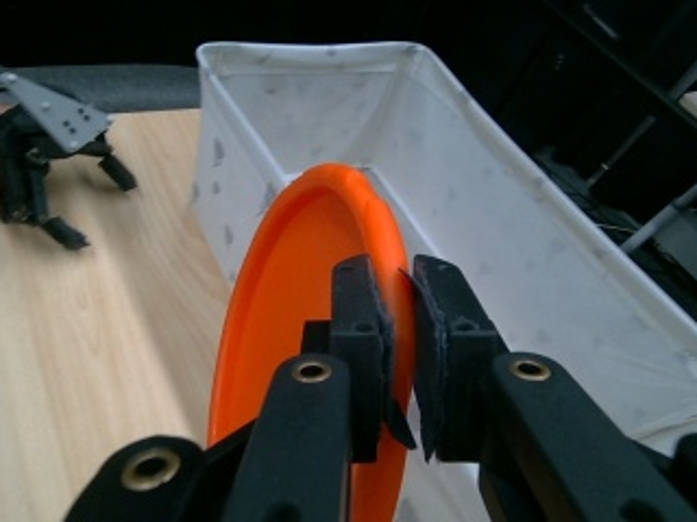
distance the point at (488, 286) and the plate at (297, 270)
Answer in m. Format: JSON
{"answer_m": 0.404}
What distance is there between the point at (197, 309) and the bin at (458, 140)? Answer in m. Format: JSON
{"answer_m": 0.342}
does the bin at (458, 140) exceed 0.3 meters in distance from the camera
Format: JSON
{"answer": true}
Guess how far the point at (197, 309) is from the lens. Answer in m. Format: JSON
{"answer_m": 0.469}
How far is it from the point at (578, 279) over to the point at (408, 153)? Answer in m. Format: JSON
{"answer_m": 0.263}
